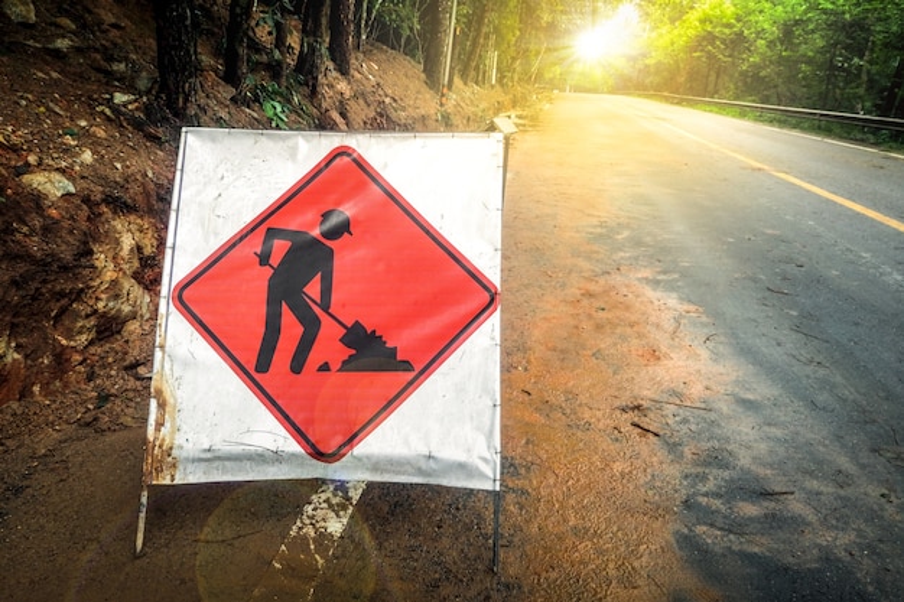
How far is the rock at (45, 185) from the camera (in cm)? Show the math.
Edges: (20, 178), (75, 191)
Actual size: about 31.4 cm
Apparent size = sqrt((75 - 20)^2 + (191 - 178)^2) = 57 px
Focal length: about 510 px
Distance from the camera = focal length * actual size / apparent size = 510 * 31.4 / 57 = 280.9 cm
